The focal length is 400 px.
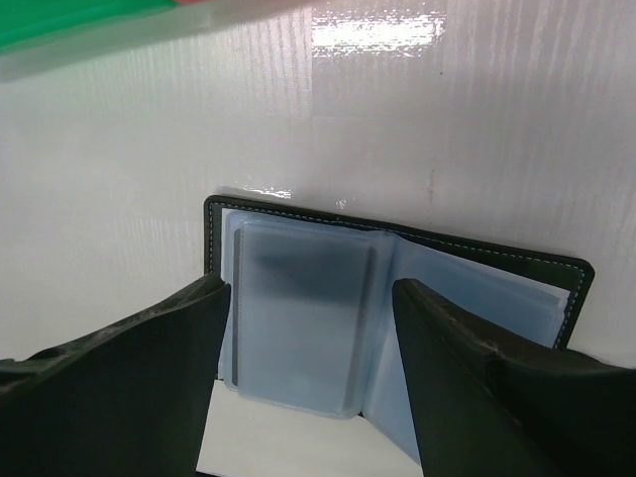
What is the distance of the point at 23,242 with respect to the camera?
0.215 metres

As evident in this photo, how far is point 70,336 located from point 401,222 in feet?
0.672

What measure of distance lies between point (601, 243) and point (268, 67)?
14.6cm

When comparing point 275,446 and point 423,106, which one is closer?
point 423,106

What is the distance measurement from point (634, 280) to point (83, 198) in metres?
0.247

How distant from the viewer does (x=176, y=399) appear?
96 millimetres

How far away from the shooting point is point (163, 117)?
0.172 m

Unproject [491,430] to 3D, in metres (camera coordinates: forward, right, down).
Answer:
(0.068, 0.030, 0.033)

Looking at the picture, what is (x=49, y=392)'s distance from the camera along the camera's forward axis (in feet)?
0.167

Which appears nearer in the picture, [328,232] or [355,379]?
[328,232]

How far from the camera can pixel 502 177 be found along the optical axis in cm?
15.0

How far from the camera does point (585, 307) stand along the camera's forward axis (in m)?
0.160

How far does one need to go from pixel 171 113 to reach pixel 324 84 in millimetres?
69

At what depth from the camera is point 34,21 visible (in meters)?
0.132

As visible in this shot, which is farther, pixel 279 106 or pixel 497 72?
pixel 279 106

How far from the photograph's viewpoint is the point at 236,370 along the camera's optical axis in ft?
0.644

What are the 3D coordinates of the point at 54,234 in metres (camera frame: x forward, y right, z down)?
(0.209, -0.141, -0.002)

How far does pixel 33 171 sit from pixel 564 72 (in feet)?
0.781

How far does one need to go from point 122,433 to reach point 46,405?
23 millimetres

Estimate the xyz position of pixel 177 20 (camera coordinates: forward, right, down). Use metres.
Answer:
(0.157, -0.057, -0.087)

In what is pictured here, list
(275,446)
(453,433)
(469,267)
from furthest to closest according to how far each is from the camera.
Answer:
(275,446) → (469,267) → (453,433)

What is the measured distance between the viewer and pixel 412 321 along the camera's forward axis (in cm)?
12.1

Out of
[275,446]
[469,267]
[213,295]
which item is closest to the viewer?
[213,295]
